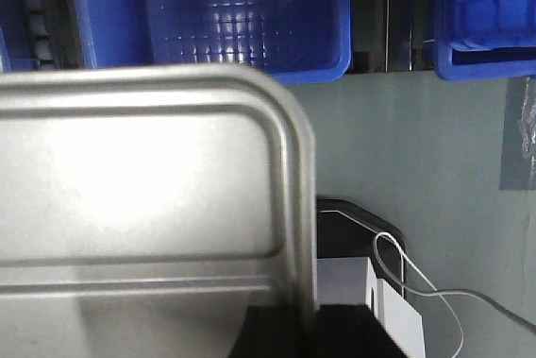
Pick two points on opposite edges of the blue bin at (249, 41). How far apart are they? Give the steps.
Actual size: about 33.1 cm
Edges: (81, 41), (350, 41)
Size in pixels = 350 - 81 = 269 px
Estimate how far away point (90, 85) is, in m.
0.12
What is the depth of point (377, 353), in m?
0.10
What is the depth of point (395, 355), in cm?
9.6
